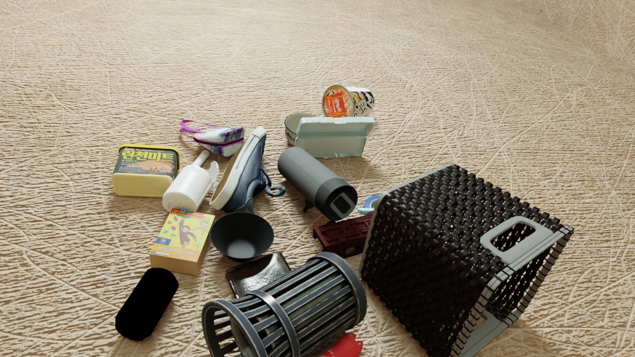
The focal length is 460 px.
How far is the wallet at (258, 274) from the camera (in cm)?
85.6
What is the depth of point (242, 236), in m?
0.878
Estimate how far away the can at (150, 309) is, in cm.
76.4
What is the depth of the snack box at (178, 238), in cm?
89.3
